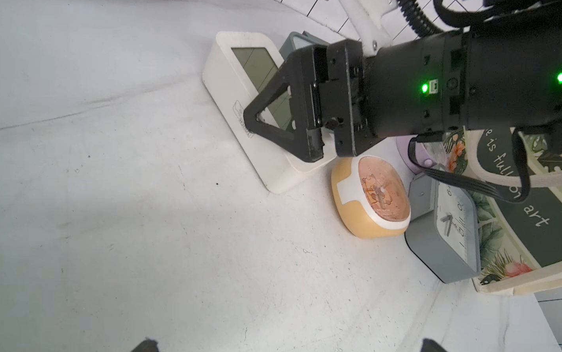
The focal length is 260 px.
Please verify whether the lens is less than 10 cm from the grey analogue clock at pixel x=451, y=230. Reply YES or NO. NO
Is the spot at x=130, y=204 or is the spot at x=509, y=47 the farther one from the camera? The spot at x=130, y=204
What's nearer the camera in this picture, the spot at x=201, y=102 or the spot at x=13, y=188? The spot at x=13, y=188
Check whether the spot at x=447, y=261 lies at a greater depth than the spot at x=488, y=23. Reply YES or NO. YES
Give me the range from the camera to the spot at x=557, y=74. 13 cm
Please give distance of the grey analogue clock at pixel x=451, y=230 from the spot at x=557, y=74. 26 cm
